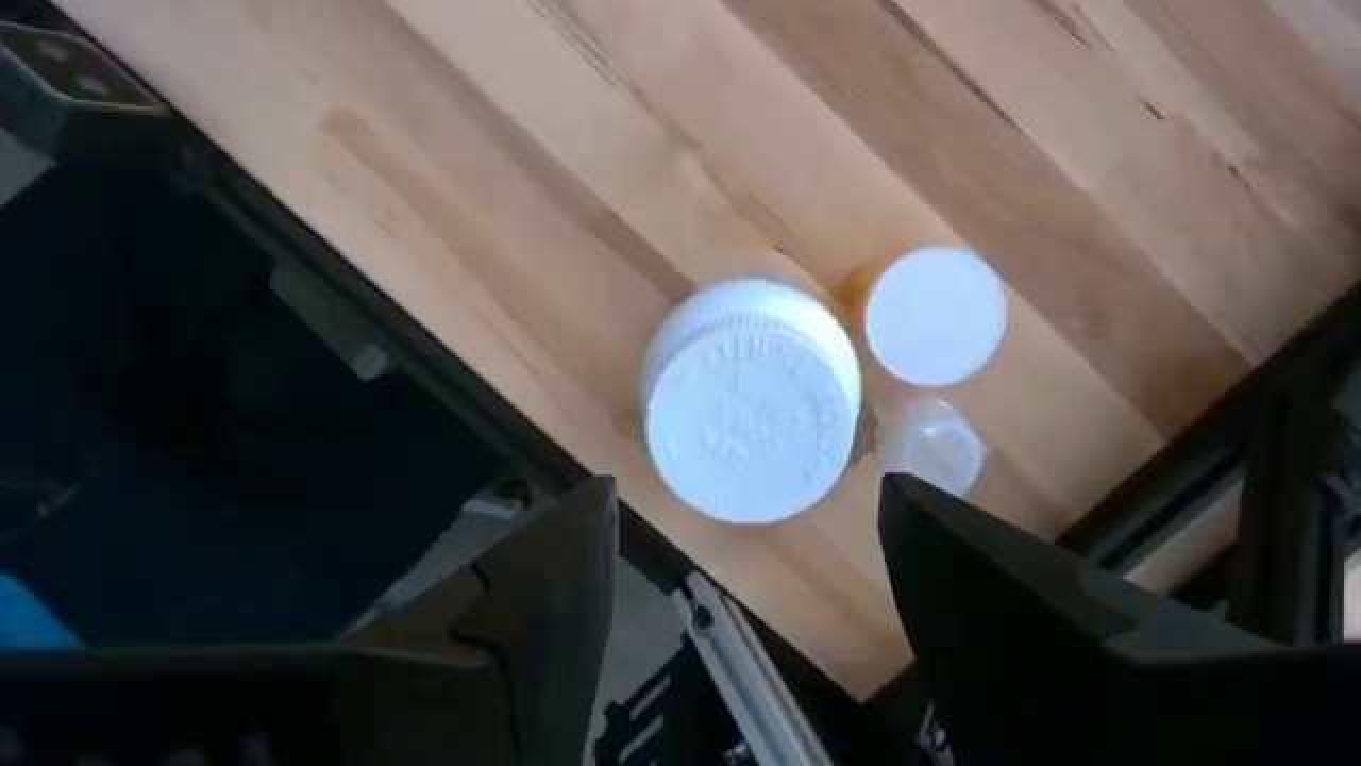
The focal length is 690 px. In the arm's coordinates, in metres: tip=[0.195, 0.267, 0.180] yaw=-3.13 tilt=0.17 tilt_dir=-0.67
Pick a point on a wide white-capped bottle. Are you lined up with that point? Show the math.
Wide white-capped bottle: pixel (749, 428)
Going straight down, the gripper lands at: (772, 399)
Error right in the image ~ -0.005 m
Error up in the image ~ -0.008 m
Image right, in the arm's axes = (cos(yaw), sin(yaw)) = (cos(-3.13), sin(-3.13)) = (-1.000, -0.012)
Image up, in the arm's axes = (-sin(yaw), cos(yaw)) = (0.012, -1.000)
Move = error right * image right + error up * image up = -0.005 * (-1.000, -0.012) + (-0.008) * (0.012, -1.000) = (0.005, 0.008) m
Goal = tip + move = (0.195, 0.267) + (0.005, 0.008) = (0.200, 0.275) m
Length of the move = sqrt(0.005**2 + 0.008**2) = 0.009 m
Lined up (within 0.02 m)? 0.009 < 0.02, so yes
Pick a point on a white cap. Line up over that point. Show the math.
White cap: pixel (934, 318)
Going straight down, the gripper lands at: (772, 399)
Error right in the image ~ 0.050 m
Error up in the image ~ 0.009 m
Image right, in the arm's axes = (cos(yaw), sin(yaw)) = (cos(-3.13), sin(-3.13)) = (-1.000, -0.012)
Image up, in the arm's axes = (-sin(yaw), cos(yaw)) = (0.012, -1.000)
Move = error right * image right + error up * image up = 0.050 * (-1.000, -0.012) + 0.009 * (0.012, -1.000) = (-0.050, -0.010) m
Goal = tip + move = (0.195, 0.267) + (-0.050, -0.010) = (0.145, 0.257) m
Length of the move = sqrt((-0.050)**2 + (-0.010)**2) = 0.051 m
Lined up already (within 0.02 m)? 0.051 >= 0.02, so no
